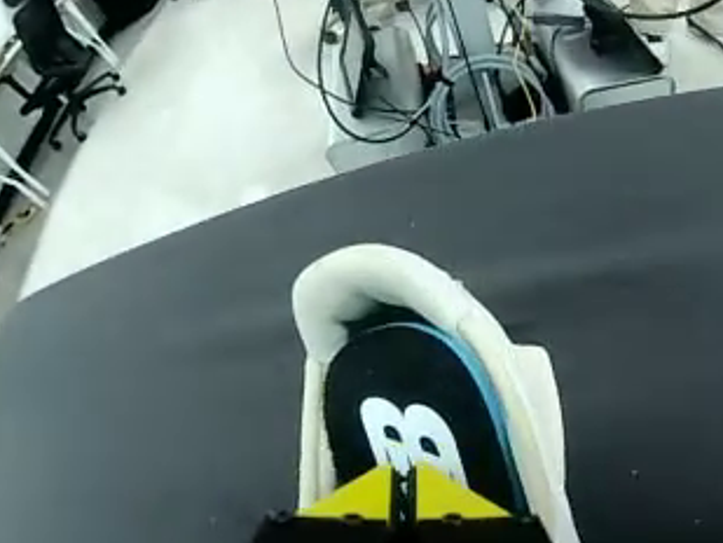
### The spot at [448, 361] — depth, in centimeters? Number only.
14

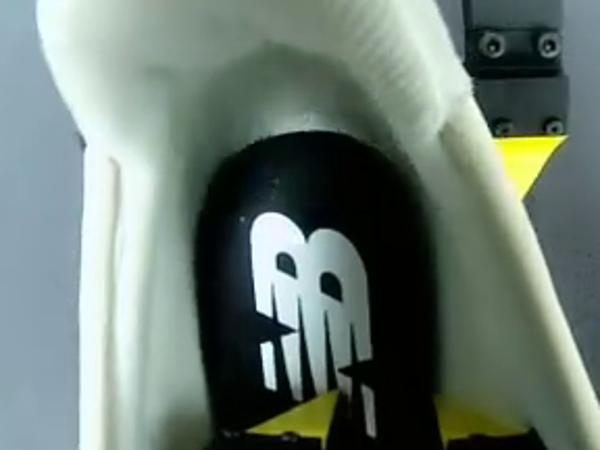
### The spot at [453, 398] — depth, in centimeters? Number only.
9

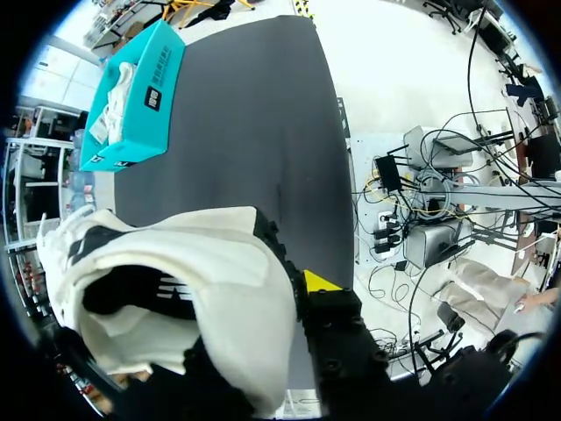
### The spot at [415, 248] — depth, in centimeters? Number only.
82

